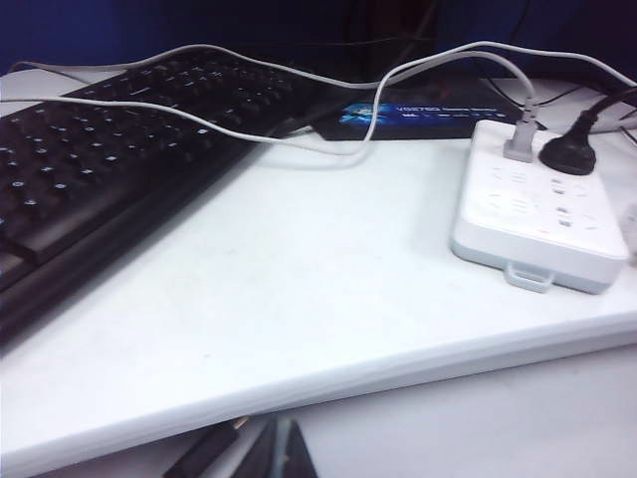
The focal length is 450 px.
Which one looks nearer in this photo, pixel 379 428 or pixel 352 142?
pixel 379 428

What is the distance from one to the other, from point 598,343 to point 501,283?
6.2cm

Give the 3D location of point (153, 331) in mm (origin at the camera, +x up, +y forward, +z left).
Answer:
(-40, 201, 77)

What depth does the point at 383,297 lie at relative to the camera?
23.3 centimetres

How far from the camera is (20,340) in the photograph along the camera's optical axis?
0.19 m

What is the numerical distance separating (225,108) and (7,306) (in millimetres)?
213

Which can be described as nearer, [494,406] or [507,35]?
[494,406]

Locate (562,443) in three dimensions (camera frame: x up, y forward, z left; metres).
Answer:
(-0.100, 0.223, -0.116)

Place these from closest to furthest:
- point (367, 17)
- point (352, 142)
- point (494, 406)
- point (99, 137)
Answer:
point (494, 406) → point (99, 137) → point (352, 142) → point (367, 17)

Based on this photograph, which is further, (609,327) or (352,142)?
(352,142)

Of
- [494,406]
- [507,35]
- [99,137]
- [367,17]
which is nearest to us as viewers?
[494,406]

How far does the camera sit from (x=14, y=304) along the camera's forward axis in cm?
18.4

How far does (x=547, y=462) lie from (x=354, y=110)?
0.32 metres

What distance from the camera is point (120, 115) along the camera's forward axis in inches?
12.05

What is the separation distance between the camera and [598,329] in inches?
9.36

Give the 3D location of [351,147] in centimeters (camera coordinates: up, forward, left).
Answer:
(7.8, 38.0, -2.1)

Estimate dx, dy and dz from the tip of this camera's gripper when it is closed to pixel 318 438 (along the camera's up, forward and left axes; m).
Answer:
(-0.055, 0.117, -0.005)

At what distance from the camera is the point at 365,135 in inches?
15.48

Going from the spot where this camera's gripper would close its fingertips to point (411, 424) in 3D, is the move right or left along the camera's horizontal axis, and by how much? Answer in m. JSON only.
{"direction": "right", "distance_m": 0.051}

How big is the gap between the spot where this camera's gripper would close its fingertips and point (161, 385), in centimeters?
10.3

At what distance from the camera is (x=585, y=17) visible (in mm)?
617

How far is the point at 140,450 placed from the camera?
19.8 cm

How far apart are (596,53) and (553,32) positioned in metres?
0.09

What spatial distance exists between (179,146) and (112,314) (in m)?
0.12

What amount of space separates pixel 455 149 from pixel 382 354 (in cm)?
25.2

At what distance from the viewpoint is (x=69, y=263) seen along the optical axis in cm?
20.5

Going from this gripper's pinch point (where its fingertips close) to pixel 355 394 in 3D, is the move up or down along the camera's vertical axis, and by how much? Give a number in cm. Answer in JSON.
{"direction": "down", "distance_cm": 3.2}
